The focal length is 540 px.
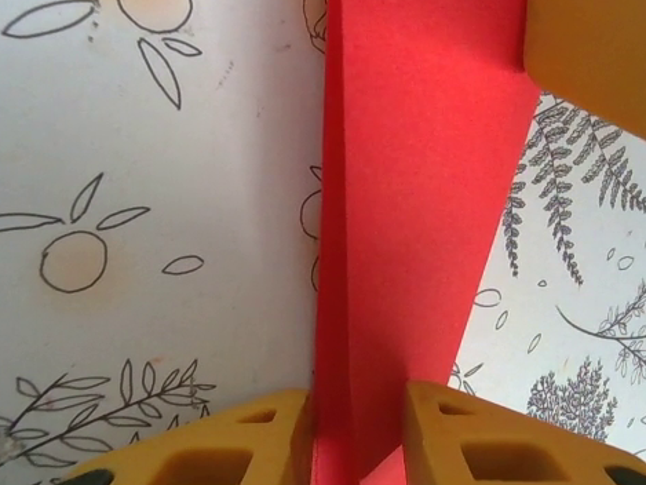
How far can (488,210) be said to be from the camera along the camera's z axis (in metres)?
0.108

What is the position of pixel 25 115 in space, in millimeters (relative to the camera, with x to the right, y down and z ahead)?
(-36, -16, 67)

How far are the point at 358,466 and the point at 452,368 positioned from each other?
29 mm

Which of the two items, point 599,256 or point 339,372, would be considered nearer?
point 339,372

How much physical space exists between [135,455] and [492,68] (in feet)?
0.280

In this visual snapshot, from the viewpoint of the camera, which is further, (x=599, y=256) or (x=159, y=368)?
(x=599, y=256)

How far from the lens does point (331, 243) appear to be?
0.092 meters

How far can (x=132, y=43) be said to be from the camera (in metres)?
0.072

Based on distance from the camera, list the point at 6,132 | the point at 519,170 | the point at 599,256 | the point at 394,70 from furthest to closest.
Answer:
the point at 599,256, the point at 519,170, the point at 394,70, the point at 6,132

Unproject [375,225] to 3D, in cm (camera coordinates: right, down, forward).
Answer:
(0.9, -0.3, 9.4)

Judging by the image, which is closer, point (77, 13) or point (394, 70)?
point (77, 13)

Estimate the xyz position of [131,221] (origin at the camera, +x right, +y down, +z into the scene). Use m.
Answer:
(-0.026, -0.003, 0.076)

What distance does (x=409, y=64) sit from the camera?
89mm

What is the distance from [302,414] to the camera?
0.087 meters

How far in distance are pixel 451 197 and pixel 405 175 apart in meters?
0.012

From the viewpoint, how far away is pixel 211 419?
8.1 cm

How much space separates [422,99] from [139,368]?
0.062m

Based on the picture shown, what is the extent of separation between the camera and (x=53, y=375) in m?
0.074

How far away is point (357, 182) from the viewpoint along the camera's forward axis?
90 mm

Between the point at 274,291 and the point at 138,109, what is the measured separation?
0.035 metres

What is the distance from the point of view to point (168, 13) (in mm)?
73

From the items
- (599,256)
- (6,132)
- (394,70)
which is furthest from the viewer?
(599,256)

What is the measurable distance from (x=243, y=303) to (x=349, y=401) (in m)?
0.026
